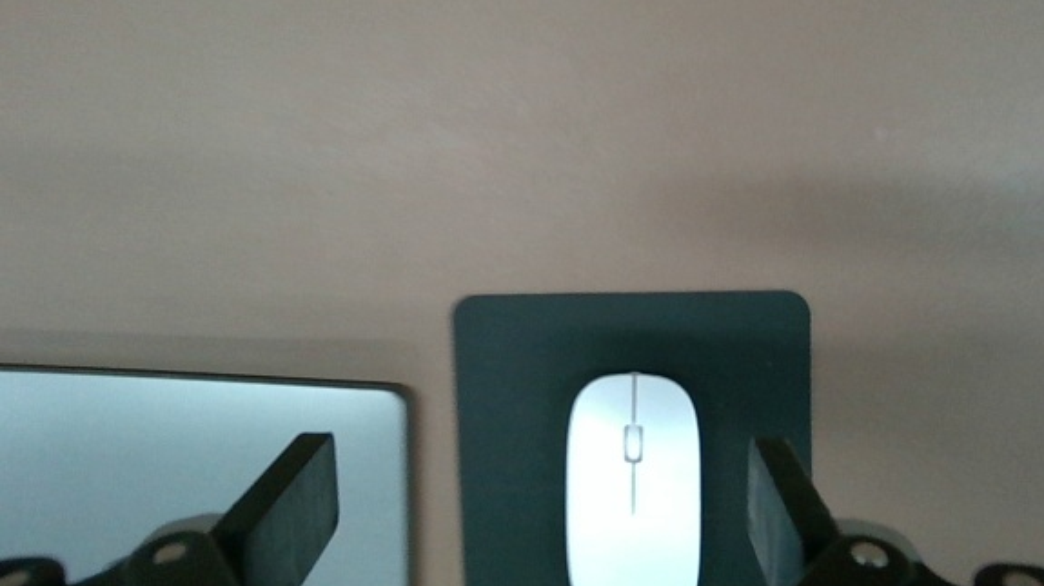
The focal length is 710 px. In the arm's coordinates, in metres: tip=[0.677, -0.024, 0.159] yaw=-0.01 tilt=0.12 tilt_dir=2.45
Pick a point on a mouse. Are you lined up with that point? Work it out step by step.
Mouse: at (630, 445)
Spot straight below the gripper: (599, 338)
Error right in the picture ≈ 0.014 m
Error up in the picture ≈ -0.044 m
Picture right, in the arm's axes = (cos(yaw), sin(yaw)) = (cos(-0.01), sin(-0.01)) = (1.000, -0.010)
Picture up, in the arm's axes = (-sin(yaw), cos(yaw)) = (0.010, 1.000)
Move = error right * picture right + error up * picture up = 0.014 * (1.000, -0.010) + (-0.044) * (0.010, 1.000) = (0.014, -0.044) m
Target = tip + move = (0.677, -0.024) + (0.014, -0.044) = (0.691, -0.068) m
Distance to move = sqrt(0.014^2 + (-0.044)^2) = 0.046 m
Lined up (within 0.02 m)? 0.046 >= 0.02, so no
